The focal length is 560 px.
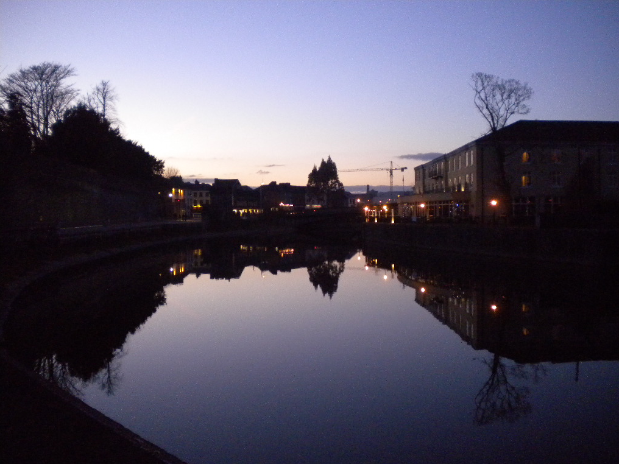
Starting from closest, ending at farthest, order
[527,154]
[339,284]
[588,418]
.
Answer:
[588,418] → [339,284] → [527,154]

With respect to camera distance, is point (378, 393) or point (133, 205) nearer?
point (378, 393)

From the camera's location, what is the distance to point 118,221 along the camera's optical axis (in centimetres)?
6118

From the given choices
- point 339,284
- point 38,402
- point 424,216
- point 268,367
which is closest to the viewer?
point 38,402

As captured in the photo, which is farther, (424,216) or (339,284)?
(424,216)

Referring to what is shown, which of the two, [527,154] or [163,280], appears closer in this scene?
[163,280]

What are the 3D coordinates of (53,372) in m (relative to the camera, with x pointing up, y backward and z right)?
(-2.97, -11.74, -5.40)

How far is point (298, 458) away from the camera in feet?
25.3

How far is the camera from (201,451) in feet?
25.9

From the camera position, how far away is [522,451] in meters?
7.92

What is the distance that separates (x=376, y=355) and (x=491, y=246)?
2545 cm

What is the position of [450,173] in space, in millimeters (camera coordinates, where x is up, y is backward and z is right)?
(6546, -61819, 15715)

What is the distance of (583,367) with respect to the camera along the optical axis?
12.2 metres

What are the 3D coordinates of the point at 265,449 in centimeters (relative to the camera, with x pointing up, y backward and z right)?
(-313, -801, -63)

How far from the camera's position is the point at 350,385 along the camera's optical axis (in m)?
10.9

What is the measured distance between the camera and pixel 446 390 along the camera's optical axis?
10.7 metres

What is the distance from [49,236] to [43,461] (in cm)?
2969

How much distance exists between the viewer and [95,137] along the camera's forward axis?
59.7 meters

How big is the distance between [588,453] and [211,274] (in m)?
26.6

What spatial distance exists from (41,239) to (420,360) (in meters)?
25.8

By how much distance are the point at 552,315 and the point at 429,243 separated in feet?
93.2

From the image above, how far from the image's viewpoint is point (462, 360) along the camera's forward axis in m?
12.9

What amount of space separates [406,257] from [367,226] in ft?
78.1
